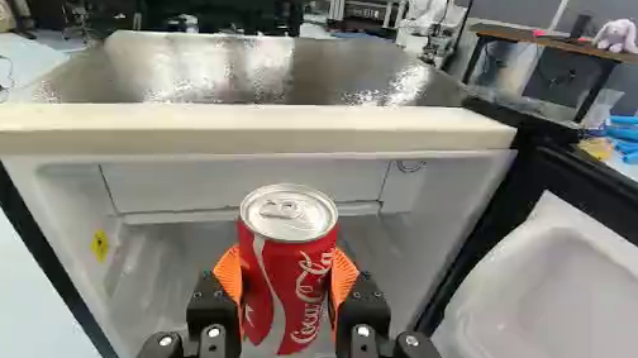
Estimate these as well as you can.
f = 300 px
How far is the red soda can from me, looking through this camera, in inches? No need to be exact.
Approximately 6 inches.
Determine whether the red soda can is wider than 0.8 inches.
Yes.
What distance separates the red soda can located at column 287, row 224 from the fridge located at column 506, row 247, in inches? No need to be exact.
Approximately 8 inches.
Tell me how long the red soda can is, end to end. Answer in inches. No need to be exact.
Approximately 4 inches.
depth from camera for the fridge
Answer in inches. No need to be exact.
Approximately 10 inches.
